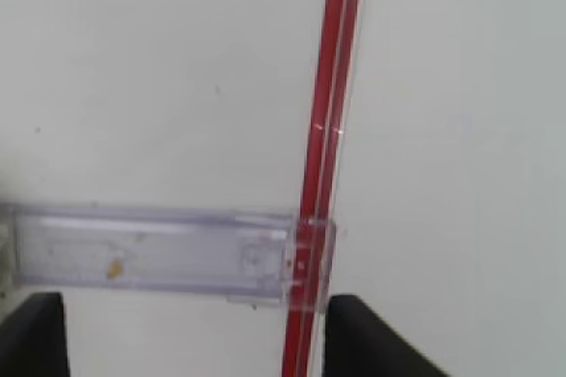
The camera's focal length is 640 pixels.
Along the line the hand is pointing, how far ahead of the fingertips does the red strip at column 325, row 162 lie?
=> 11.1 cm
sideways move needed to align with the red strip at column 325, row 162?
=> Right 4.6 cm
